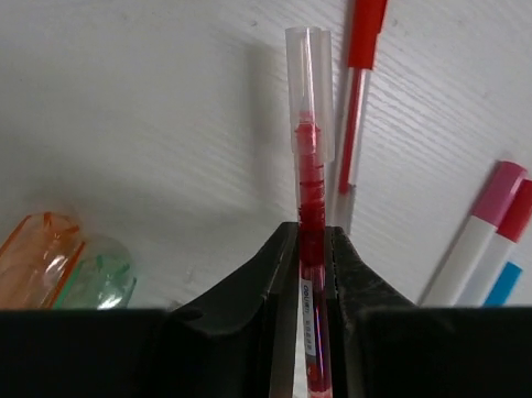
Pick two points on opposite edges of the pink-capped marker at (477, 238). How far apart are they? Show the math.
Actual size ~ 1.3 cm
Opposite edges: (462, 230), (487, 244)
Size in the image = sqrt((487 - 462)**2 + (244 - 230)**2) = 29 px
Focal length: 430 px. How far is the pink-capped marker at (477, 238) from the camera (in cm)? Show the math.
Distance from the camera = focal length * actual size / size in the image = 430 * 1.3 / 29 = 19.3 cm
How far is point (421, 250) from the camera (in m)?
0.198
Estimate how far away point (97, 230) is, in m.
0.152
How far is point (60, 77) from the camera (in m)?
0.140
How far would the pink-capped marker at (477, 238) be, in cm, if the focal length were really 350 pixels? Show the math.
Distance from the camera = focal length * actual size / size in the image = 350 * 1.3 / 29 = 15.7 cm
